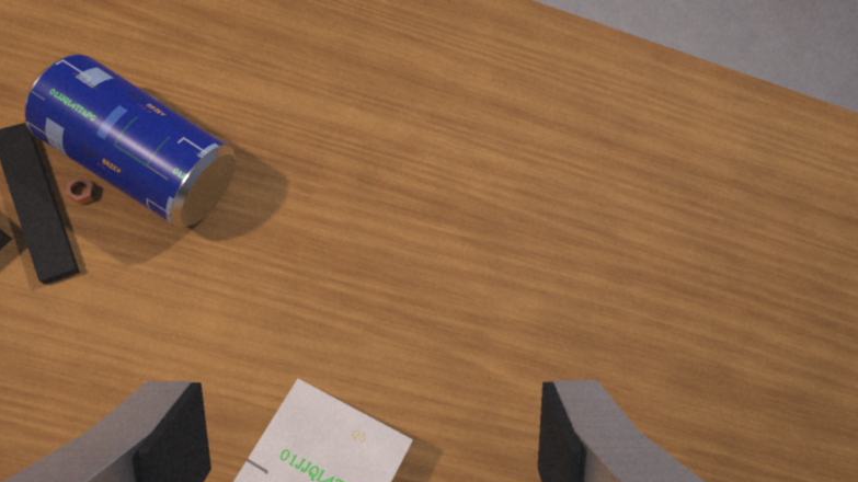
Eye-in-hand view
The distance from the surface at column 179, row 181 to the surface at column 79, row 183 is 10 cm.
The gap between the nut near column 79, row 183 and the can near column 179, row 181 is 1 cm.
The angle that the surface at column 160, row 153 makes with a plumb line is 79 deg.
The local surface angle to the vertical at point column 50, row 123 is 39 deg.
